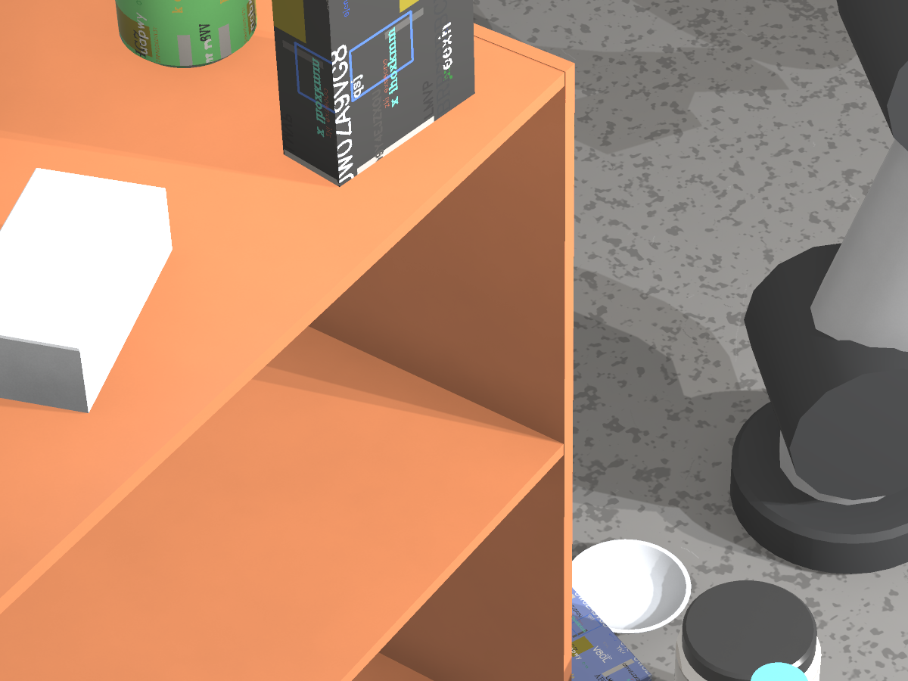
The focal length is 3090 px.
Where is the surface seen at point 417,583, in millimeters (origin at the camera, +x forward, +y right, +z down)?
(1566, -19, 123)

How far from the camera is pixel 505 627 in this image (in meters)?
1.77

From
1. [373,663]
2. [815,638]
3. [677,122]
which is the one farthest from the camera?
[677,122]

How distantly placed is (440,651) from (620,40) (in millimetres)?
659

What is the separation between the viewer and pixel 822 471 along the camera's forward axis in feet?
6.10

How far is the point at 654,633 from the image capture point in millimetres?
1880

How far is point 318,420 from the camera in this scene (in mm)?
1656

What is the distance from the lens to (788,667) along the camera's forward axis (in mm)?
1599

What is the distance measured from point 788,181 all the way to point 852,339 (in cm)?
38.2

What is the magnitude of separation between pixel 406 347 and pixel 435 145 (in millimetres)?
256

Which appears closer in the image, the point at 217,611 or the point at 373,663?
the point at 217,611

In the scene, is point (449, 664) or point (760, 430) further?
point (760, 430)

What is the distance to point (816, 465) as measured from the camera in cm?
185.4

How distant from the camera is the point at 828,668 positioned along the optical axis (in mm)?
1856

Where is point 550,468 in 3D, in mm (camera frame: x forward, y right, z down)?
(1636, 51, 68)

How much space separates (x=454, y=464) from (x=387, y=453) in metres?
0.04

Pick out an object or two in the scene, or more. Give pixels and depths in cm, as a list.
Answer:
- bowl (632, 584): 190.5 cm

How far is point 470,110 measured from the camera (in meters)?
1.45
